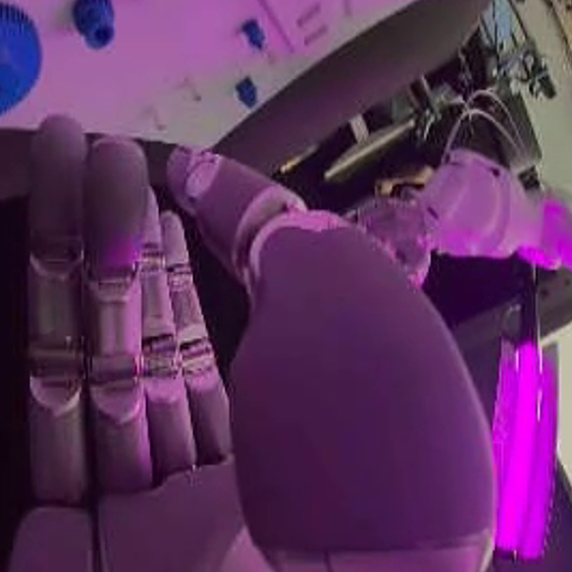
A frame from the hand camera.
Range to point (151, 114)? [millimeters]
Around 233 millimeters.
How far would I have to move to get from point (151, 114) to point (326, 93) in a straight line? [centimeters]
Around 30.5 centimeters.
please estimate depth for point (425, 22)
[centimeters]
Approximately 33.4 centimeters.
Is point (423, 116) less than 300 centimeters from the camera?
Yep
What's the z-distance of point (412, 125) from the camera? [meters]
Its depth is about 1.451 meters.
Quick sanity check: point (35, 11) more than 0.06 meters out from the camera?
Yep
